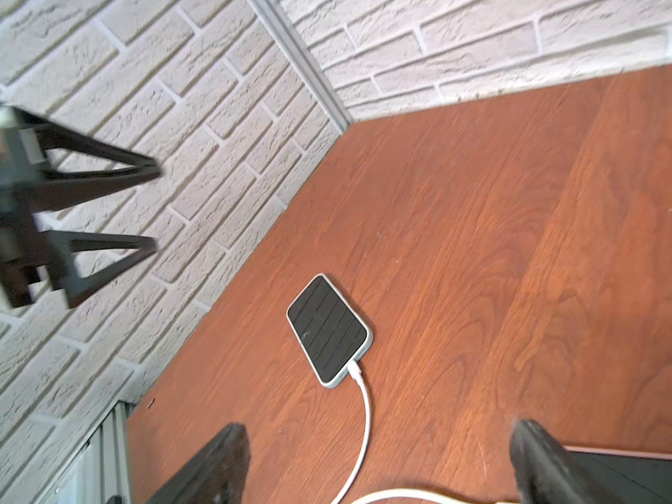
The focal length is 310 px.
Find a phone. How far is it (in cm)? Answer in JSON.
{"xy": [334, 335], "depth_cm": 36.8}
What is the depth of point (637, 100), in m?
0.328
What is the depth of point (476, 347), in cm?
27.2
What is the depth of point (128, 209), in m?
0.545
